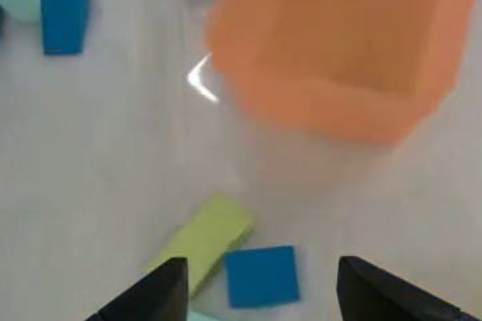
Query: how far in front of the tool tip is the yellow-green block at pixel [214, 233], along the approach
In centimetres, please. Number only.
Result: 13.4
Query: What about the orange tray at pixel [337, 38], within 10 centimetres of the jaw tips? Reply YES or NO.
Result: NO.
Query: How far laterally do the gripper fingers have to travel to be aligned with the yellow-green block at pixel [214, 233]? In centimetres, please.
Result: 2.1 to the left
